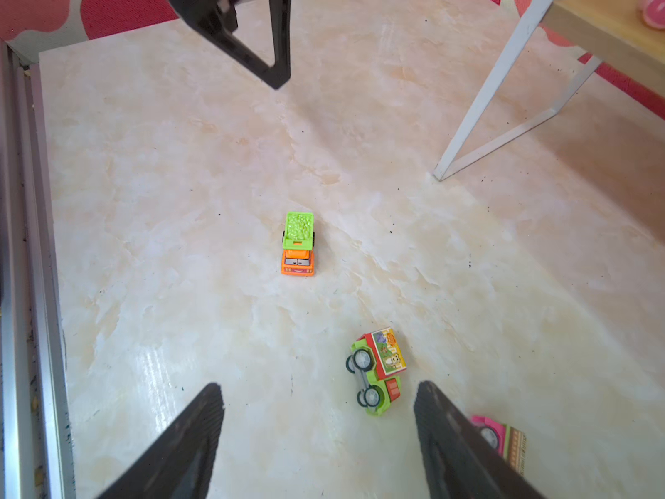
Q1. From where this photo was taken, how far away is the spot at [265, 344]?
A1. In camera coordinates, the spot at [265, 344] has a depth of 0.231 m.

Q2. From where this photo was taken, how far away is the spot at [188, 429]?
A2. The estimated depth of the spot at [188, 429] from the camera is 0.071 m.

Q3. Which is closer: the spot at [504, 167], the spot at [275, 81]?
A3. When the spot at [504, 167] and the spot at [275, 81] are compared by distance to the camera, the closer is the spot at [275, 81].

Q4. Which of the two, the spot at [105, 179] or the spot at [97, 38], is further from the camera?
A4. From the camera's viewpoint, the farther of the spot at [105, 179] and the spot at [97, 38] is the spot at [97, 38].

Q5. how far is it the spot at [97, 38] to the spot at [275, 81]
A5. The segment joining the spot at [97, 38] and the spot at [275, 81] has a length of 0.405 m.

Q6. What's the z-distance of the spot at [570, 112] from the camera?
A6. The camera is separated from the spot at [570, 112] by 0.374 m.

